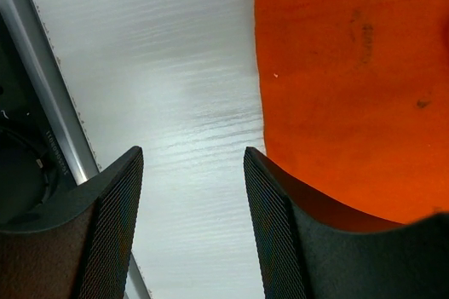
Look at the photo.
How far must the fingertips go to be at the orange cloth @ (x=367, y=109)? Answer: 10.2cm
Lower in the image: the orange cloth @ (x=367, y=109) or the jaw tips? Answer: the jaw tips
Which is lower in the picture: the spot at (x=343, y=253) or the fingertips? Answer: the spot at (x=343, y=253)
